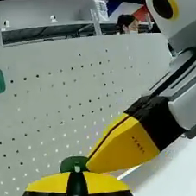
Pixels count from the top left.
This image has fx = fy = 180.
Prompt: Is the white pegboard mounting plate located at (50, 110) or is the spot at (31, 9) the farther one from the camera?
Response: The spot at (31, 9).

Prompt: Is the spot at (142, 63) or is the spot at (35, 74) the farther one from the camera?
Response: The spot at (142, 63).

Prompt: Is the spot at (139, 61) or is the spot at (33, 1) the farther one from the camera?
Response: The spot at (33, 1).

Prompt: What's the depth of the spot at (37, 34) in this frame?
Response: That's 8.3 feet.

Prompt: depth from camera for the spot at (47, 9)
Response: 9.4 feet.

